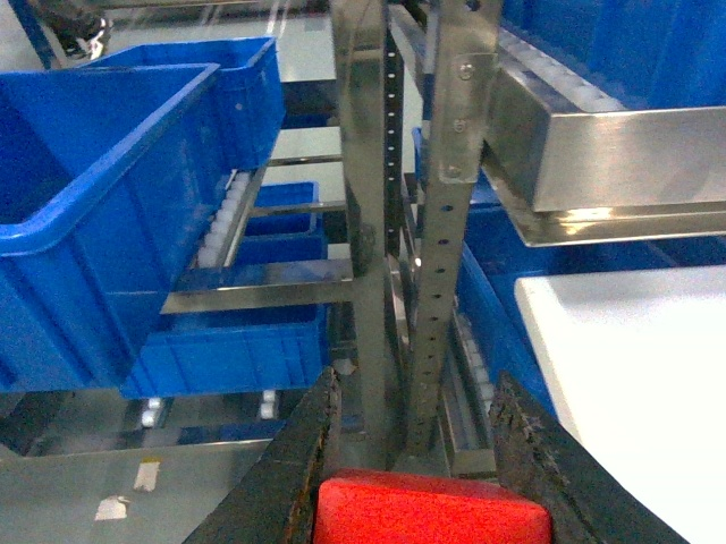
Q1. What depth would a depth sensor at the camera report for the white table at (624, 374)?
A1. 14.5 inches

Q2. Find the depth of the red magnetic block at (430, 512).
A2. 2.6 inches

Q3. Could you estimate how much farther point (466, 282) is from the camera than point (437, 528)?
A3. 29.7 inches

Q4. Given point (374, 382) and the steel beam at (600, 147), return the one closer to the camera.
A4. the steel beam at (600, 147)

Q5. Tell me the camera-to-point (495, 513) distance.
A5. 2.7 inches

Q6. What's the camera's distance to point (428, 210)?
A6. 20.0 inches

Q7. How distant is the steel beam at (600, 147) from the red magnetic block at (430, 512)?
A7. 11.8 inches

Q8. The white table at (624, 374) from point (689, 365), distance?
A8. 2.2 inches

